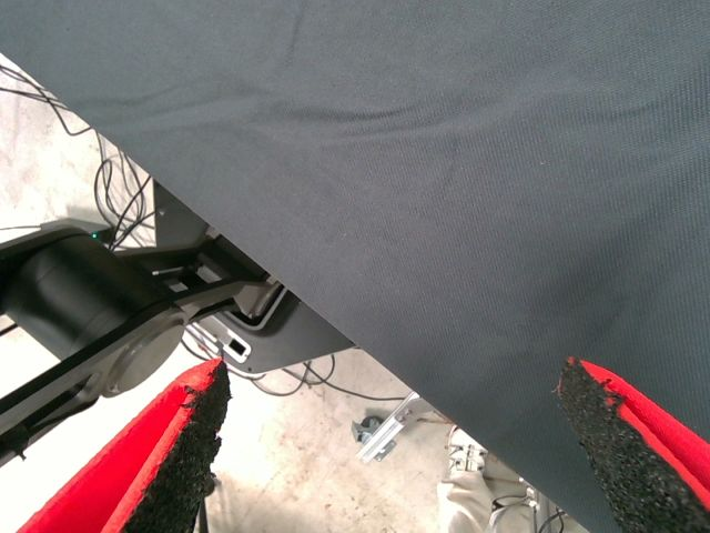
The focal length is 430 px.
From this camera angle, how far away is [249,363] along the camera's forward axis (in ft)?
3.32

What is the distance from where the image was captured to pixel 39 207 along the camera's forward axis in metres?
1.65

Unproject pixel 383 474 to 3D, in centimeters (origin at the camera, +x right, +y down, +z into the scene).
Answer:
(9.1, 70.4, 149.9)

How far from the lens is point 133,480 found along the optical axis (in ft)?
0.21

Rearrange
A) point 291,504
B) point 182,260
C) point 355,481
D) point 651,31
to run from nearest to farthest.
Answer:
point 651,31, point 182,260, point 355,481, point 291,504

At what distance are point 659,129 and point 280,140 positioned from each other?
13.8cm

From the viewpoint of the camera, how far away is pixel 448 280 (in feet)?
0.58

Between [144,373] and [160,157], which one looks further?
[144,373]

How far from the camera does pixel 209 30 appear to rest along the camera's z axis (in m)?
0.17

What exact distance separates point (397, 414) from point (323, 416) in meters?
0.40

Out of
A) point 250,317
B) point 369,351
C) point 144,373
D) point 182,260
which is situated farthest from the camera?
point 250,317

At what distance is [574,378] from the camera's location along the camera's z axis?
0.09 metres

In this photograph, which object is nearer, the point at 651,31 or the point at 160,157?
the point at 651,31

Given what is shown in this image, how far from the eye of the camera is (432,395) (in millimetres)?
195

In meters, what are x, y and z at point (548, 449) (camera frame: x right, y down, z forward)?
(0.083, 0.076, 0.185)

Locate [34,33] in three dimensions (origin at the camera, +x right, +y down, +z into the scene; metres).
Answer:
(-0.152, -0.114, 0.200)

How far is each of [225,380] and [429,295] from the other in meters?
0.11

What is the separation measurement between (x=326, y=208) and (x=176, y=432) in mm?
124

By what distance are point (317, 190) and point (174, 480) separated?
131 mm

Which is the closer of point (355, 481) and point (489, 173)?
point (489, 173)

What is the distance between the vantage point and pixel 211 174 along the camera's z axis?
195mm

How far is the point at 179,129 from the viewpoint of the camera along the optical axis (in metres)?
0.19

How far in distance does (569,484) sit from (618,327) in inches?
3.06
